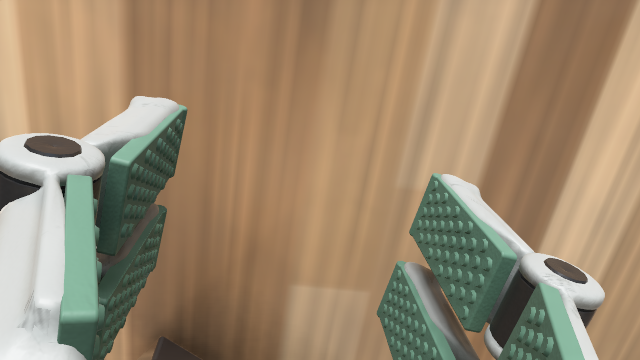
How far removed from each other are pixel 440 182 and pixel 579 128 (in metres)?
0.119

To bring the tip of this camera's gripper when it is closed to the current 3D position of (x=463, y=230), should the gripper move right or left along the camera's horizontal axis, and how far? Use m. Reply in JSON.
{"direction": "right", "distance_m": 0.041}

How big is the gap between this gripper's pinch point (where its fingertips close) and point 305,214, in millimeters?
97

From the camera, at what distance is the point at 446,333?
118mm

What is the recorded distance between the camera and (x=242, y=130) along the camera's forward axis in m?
0.206

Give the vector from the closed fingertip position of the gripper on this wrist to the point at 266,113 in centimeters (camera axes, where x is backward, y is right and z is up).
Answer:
(-7.6, -1.5, 4.5)

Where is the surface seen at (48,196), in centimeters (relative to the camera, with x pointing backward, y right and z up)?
(-6.7, -3.8, -0.2)

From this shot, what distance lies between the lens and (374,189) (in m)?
0.222

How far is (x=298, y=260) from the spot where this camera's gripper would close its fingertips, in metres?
0.110

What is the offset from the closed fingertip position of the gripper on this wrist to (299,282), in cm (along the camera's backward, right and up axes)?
(-11.3, -0.3, -3.5)

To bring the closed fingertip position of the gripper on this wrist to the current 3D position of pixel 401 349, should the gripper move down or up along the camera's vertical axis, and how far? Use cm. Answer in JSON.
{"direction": "down", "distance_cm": 2.9}

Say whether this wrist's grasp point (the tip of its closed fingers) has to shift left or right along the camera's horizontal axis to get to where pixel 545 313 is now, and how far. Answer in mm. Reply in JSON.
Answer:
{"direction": "right", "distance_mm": 45}

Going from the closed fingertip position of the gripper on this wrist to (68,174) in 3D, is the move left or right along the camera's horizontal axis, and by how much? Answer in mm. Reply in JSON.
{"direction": "left", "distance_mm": 31}

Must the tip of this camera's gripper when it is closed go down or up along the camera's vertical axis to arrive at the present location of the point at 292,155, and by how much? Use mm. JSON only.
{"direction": "up", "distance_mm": 28}

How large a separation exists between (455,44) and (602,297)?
13.1cm

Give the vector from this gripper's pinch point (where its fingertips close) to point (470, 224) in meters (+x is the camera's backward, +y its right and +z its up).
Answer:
(0.017, 0.042, 0.007)

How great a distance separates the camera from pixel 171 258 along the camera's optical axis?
0.231 m

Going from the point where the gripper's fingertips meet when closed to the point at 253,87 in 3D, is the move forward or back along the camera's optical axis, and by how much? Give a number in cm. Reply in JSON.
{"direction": "forward", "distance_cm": 7.1}

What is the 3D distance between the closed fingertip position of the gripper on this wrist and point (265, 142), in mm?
89

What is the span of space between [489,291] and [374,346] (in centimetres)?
17.6
